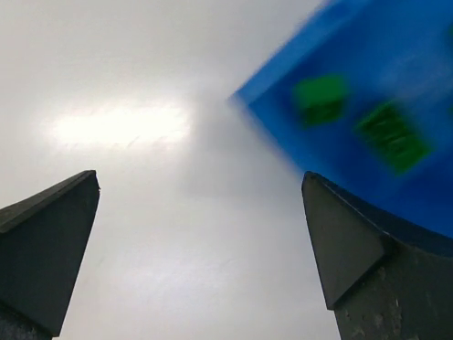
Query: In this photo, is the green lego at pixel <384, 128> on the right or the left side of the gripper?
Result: Right.
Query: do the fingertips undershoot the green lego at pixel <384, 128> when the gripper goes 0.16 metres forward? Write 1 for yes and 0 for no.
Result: 0
